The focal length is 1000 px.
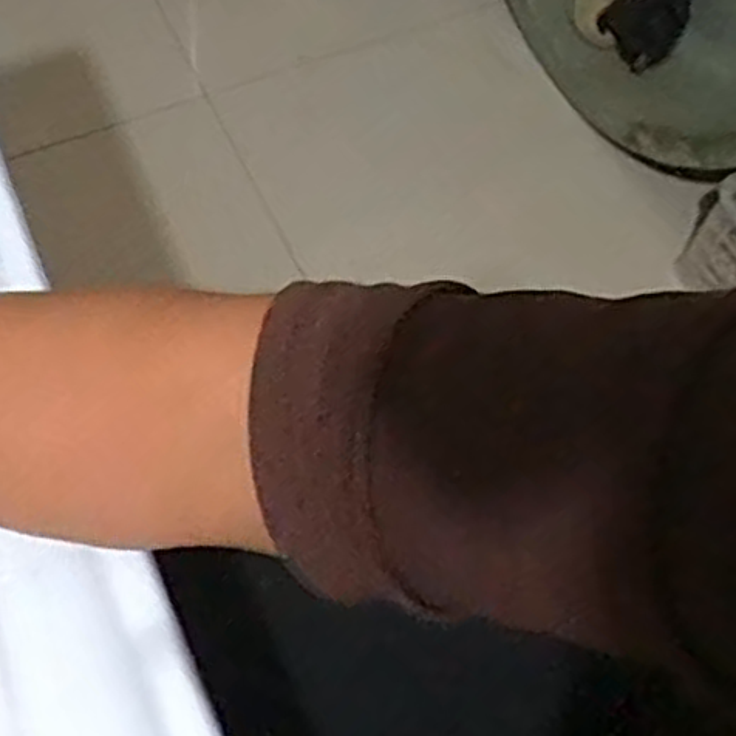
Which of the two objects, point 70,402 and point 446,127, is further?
point 446,127

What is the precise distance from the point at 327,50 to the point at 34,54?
1.583 feet

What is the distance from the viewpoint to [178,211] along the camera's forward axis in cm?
137.8

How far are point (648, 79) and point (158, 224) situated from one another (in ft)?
2.358

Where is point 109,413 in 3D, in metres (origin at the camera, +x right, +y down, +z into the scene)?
(-0.090, 0.015, 0.344)

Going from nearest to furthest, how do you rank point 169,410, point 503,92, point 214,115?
1. point 169,410
2. point 214,115
3. point 503,92

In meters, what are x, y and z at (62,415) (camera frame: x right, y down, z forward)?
(-0.107, 0.016, 0.345)

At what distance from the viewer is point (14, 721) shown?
0.392m

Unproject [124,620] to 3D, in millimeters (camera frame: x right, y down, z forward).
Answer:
(-92, 93, 382)

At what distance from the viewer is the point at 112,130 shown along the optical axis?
1.389 meters

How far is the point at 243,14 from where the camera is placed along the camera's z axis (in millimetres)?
1561

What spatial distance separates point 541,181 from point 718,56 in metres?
0.336

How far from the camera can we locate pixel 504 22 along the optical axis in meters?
1.485

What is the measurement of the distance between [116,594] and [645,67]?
1.214 meters

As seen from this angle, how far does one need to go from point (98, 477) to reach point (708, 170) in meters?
1.122

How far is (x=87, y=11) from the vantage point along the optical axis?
4.423 ft

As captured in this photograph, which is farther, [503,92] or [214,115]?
[503,92]

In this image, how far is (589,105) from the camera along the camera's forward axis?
1.412 meters

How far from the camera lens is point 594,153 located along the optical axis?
1.459 meters

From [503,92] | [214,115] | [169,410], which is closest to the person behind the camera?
[169,410]

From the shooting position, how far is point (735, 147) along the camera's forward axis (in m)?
1.231

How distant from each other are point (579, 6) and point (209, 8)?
59.3cm
